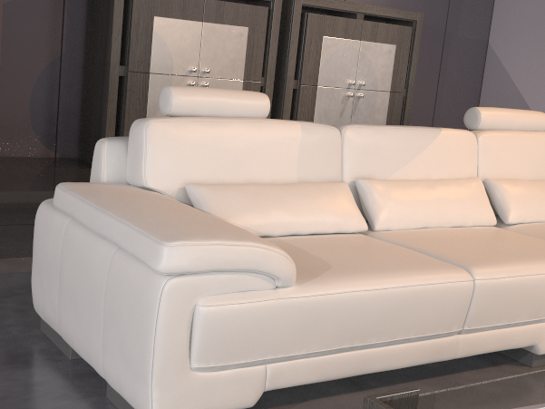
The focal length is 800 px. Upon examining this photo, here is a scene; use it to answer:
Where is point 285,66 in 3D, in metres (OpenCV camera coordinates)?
(0.08, -0.84, 4.92)

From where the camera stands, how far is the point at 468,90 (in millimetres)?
6405

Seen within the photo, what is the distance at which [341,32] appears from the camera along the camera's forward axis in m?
5.06

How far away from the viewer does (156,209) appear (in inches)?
86.3

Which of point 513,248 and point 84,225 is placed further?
point 513,248

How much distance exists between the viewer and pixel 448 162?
3.31m

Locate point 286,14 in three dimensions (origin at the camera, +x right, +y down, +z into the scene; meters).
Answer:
(0.08, -1.16, 4.91)

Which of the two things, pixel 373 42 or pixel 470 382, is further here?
pixel 373 42

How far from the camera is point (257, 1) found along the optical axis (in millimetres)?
4869

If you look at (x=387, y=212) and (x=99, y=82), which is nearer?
(x=387, y=212)

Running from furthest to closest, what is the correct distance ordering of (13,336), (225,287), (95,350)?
(13,336)
(95,350)
(225,287)

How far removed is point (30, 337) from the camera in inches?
103

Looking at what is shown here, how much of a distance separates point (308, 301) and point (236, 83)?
2751 millimetres

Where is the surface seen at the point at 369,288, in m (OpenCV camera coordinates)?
(0.27, 0.24, 2.26)

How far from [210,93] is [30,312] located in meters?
1.02

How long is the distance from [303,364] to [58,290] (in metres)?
0.80

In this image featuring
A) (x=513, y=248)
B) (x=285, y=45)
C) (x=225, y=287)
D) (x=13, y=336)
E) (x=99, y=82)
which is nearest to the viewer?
(x=225, y=287)

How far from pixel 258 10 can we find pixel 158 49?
69 centimetres

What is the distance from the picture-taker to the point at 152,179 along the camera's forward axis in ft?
8.40

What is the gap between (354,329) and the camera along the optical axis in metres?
2.27

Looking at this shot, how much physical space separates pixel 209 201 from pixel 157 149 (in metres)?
0.24

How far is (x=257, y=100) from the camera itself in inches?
113

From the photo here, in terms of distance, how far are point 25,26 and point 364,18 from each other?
7.66 ft
